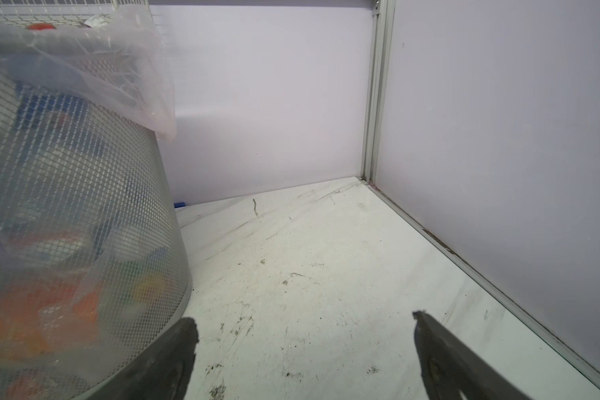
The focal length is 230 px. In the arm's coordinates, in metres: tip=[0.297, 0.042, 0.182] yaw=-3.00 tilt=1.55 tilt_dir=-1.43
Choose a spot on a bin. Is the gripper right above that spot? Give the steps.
Bin: pixel (87, 211)
Where the gripper would land: below the image
Error right in the image ≈ -0.160 m
Error up in the image ≈ 0.088 m
Image right, in the arm's axes = (cos(yaw), sin(yaw)) = (cos(-3.00), sin(-3.00)) = (-0.990, -0.141)
Image up, in the arm's axes = (-sin(yaw), cos(yaw)) = (0.141, -0.990)
Move = error right · image right + error up · image up = -0.160 · (-0.990, -0.141) + 0.088 · (0.141, -0.990) = (0.171, -0.065) m
Goal = tip + move = (0.297, 0.042) + (0.171, -0.065) = (0.468, -0.023) m
Distance to move = √(0.171² + (-0.065)²) = 0.183 m
Lined up (within 0.02 m)? 0.183 ≥ 0.02, so no
